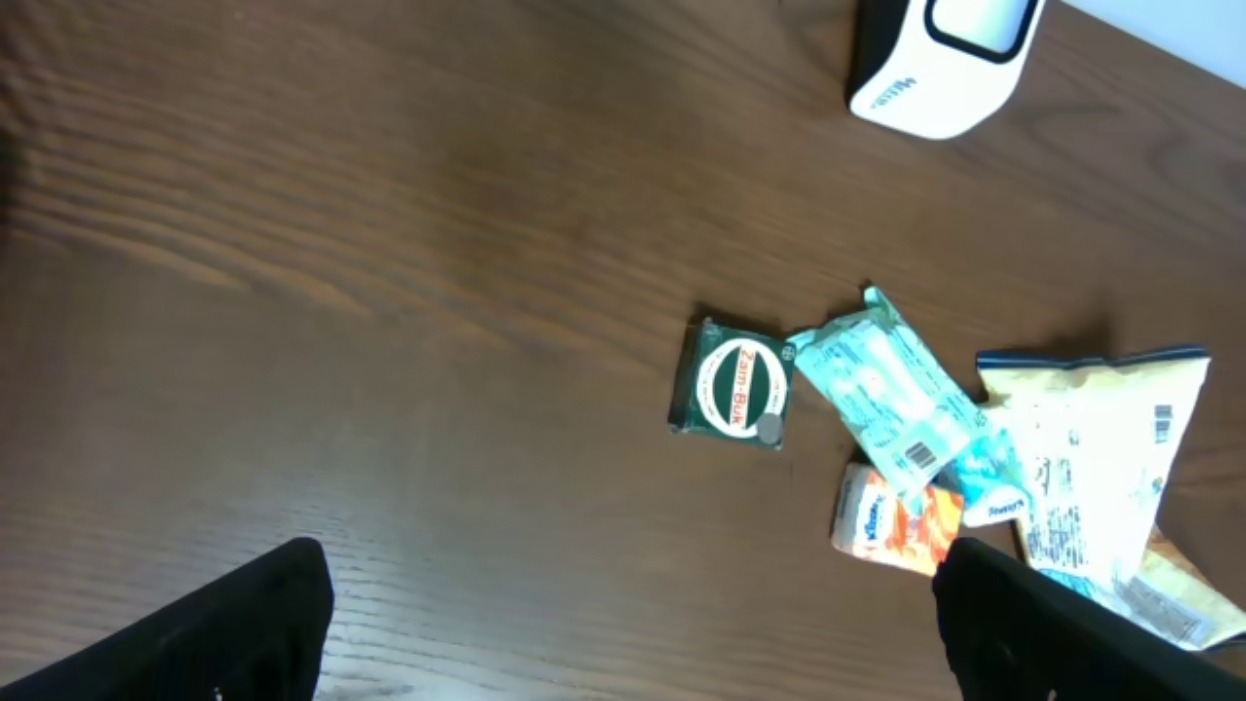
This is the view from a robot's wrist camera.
Please work out how wide the dark green packet at pixel (732, 382) is. Use a full sentence. Answer: The dark green packet at pixel (732, 382) is approximately 6.5 cm in width.
Estimate the distance between the camera and the small blue-green packet at pixel (916, 421). Use a full sentence. Answer: Measured from the camera, the small blue-green packet at pixel (916, 421) is 37.4 cm away.
